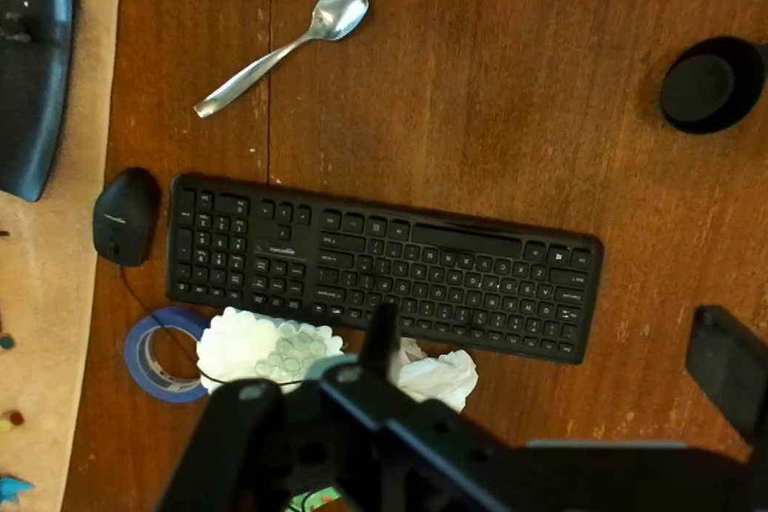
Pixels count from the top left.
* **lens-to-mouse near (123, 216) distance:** 21.8 in
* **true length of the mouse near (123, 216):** 4.2 in
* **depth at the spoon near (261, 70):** 20.8 in
